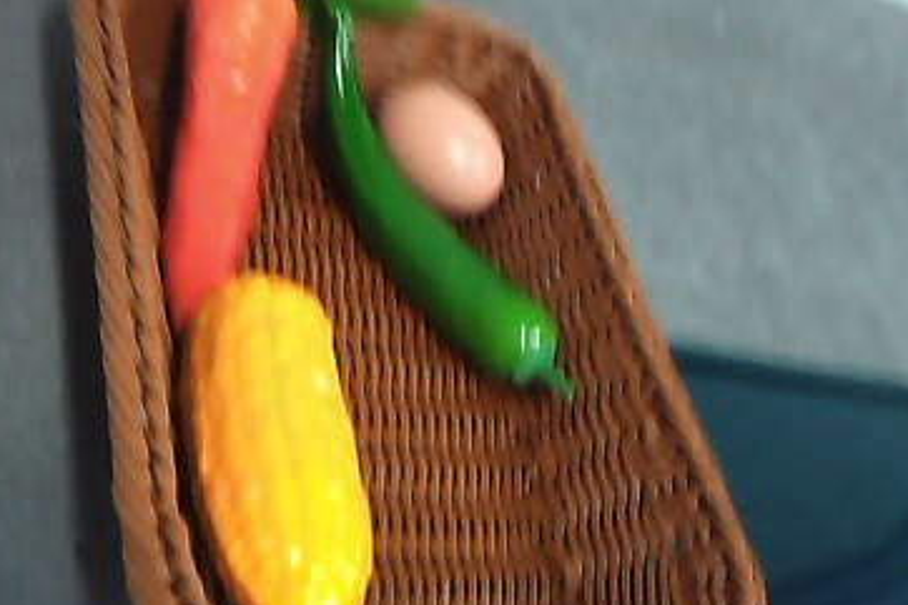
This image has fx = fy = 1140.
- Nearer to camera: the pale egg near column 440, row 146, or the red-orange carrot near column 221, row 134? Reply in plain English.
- In this photo, of the pale egg near column 440, row 146 and the red-orange carrot near column 221, row 134, the one closer to the camera is the red-orange carrot.
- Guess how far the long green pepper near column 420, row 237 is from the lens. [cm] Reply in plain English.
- Measured from the camera, the long green pepper near column 420, row 237 is 42.1 cm away.
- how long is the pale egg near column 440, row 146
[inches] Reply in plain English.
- From one end to the other, the pale egg near column 440, row 146 is roughly 2.3 in.
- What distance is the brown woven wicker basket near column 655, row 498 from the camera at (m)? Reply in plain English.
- The depth of the brown woven wicker basket near column 655, row 498 is 0.390 m.
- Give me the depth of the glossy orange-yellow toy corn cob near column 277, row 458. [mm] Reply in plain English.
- The distance between the lens and the glossy orange-yellow toy corn cob near column 277, row 458 is 292 mm.
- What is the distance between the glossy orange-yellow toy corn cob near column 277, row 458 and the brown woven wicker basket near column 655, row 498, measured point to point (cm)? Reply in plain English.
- The direct distance between the glossy orange-yellow toy corn cob near column 277, row 458 and the brown woven wicker basket near column 655, row 498 works out to 15.1 cm.
